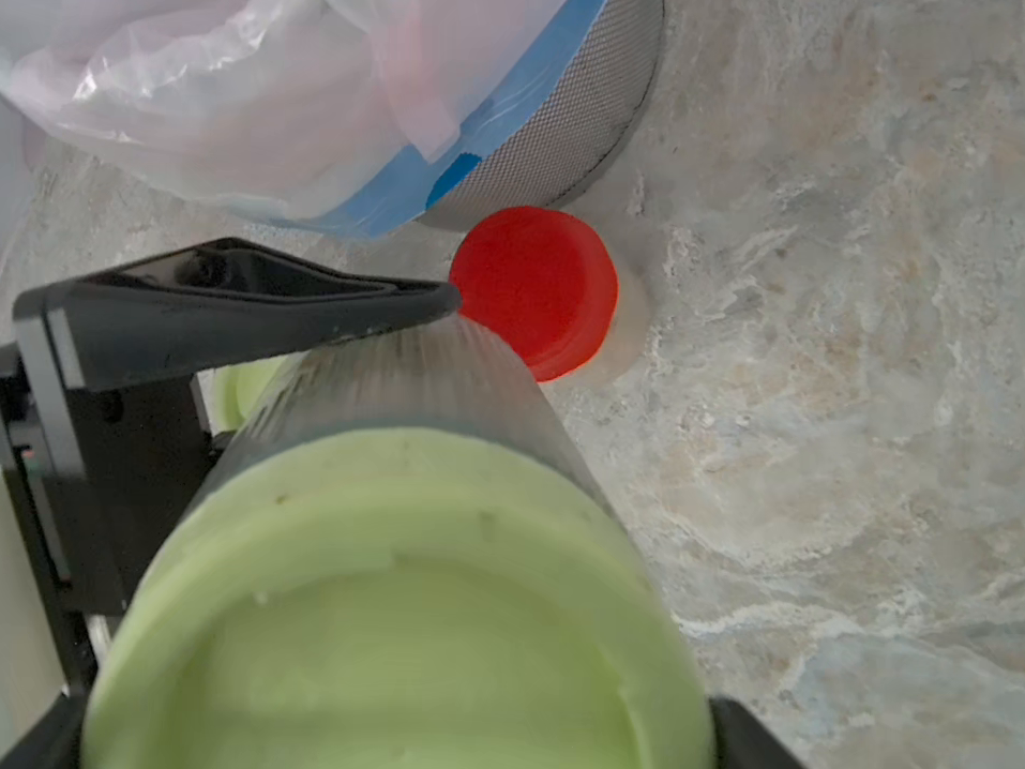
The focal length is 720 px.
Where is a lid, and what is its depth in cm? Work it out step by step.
Pixel: (531, 269)
Endpoints: (476, 227), (604, 339)
Apparent size = sqrt((604 - 476)**2 + (339 - 227)**2) = 170 px
Physical size ~ 7.1 cm
Depth = focal length * physical size / apparent size = 720 * 7.1 / 170 = 30.1 cm
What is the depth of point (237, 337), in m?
0.144
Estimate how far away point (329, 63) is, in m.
0.194
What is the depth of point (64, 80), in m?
0.204
